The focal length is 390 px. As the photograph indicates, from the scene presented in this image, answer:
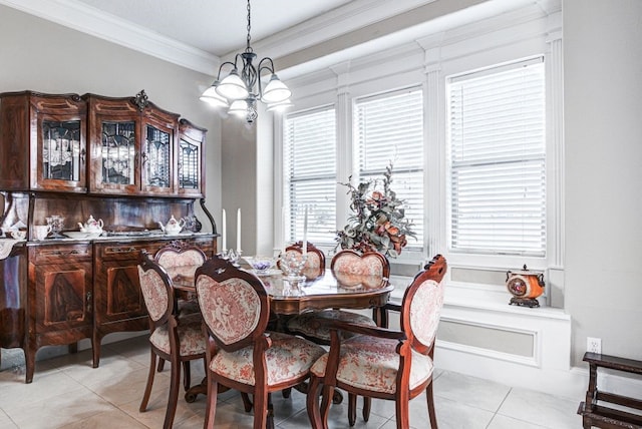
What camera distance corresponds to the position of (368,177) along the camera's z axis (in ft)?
13.4

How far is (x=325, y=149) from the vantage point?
4449 millimetres

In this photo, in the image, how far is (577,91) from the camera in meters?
2.64

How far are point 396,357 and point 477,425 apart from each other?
85 cm

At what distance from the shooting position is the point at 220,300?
1.87 metres

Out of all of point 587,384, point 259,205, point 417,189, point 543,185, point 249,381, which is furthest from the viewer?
point 259,205

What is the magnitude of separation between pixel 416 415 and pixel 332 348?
94 centimetres

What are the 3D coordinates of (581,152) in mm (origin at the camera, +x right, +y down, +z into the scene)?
(1753, -416, 2623)

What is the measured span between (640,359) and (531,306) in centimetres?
66

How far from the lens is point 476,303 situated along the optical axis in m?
3.00

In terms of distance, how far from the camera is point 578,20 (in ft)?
8.70

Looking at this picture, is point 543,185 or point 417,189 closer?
point 543,185

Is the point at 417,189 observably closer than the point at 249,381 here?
No

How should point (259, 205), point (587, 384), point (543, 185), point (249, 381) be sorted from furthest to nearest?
point (259, 205)
point (543, 185)
point (587, 384)
point (249, 381)

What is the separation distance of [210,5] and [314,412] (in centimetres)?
347

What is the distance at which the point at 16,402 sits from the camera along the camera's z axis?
8.50 ft

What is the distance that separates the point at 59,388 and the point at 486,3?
4270mm

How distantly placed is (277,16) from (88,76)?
190 cm

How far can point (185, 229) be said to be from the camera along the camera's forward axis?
14.3 ft

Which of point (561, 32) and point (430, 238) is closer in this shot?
point (561, 32)

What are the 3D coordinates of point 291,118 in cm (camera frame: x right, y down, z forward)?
(-36, -117, 477)

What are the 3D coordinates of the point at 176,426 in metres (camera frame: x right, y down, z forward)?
(-0.85, 1.24, 2.28)

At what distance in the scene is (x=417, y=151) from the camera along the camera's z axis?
3727 mm
